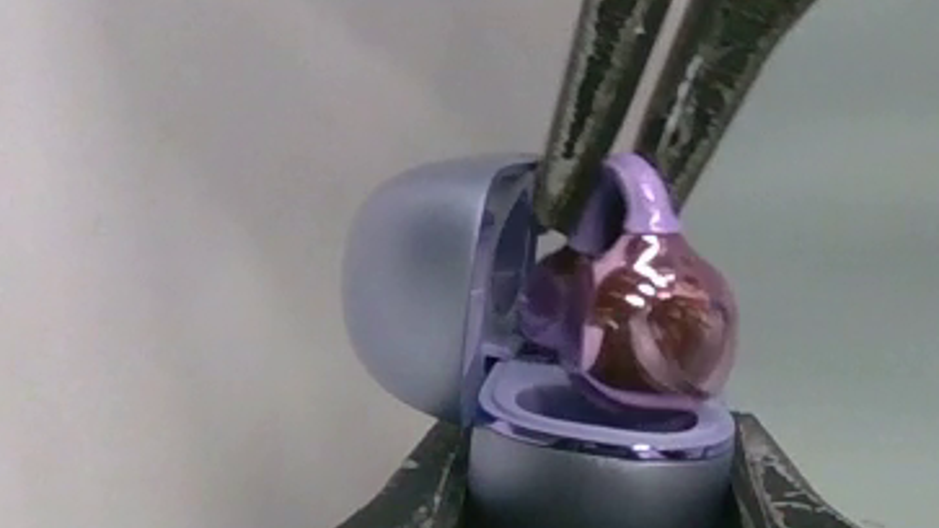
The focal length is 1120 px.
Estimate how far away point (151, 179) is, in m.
0.50
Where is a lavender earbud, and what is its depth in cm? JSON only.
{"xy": [565, 350], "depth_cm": 11.6}
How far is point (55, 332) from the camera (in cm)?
48.1
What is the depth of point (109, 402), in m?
0.50
